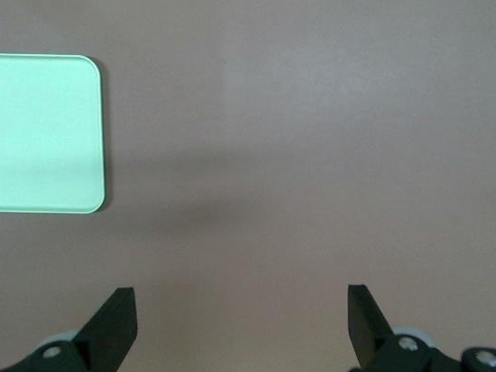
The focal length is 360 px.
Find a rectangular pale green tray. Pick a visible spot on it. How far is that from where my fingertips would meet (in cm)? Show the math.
Where the fingertips would meet: at (242, 291), depth ≈ 16.4 cm
Rectangular pale green tray: at (34, 156), depth ≈ 61.2 cm
Forward = object depth − fingertip depth = 61.2 − 16.4 = 44.8 cm
Right of the fingertips ≈ -38.5 cm
Down from the fingertips ≈ -6.6 cm
Straight-line distance = √(forward² + right² + down²) = √(44.8² + (-38.5)² + (-6.6)²) = 59.4 cm
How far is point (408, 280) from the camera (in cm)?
64.3
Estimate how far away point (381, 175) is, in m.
0.62
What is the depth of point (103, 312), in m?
0.13
